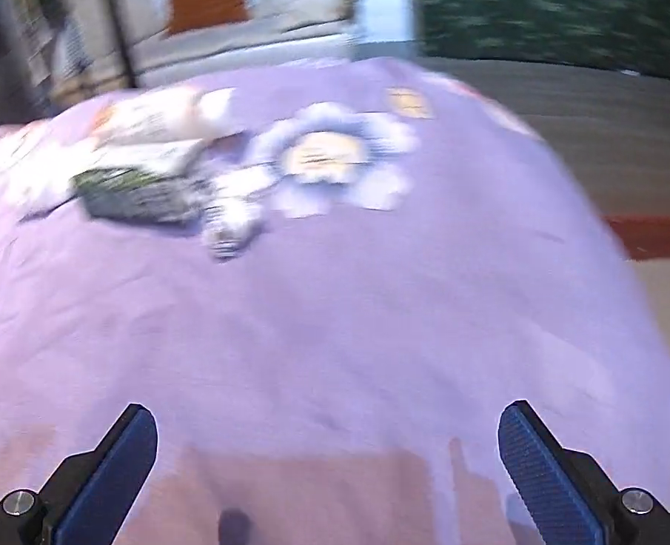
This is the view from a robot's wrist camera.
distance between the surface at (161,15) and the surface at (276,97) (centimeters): 170
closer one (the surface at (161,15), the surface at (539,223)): surface at (539,223)
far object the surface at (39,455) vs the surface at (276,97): surface at (276,97)
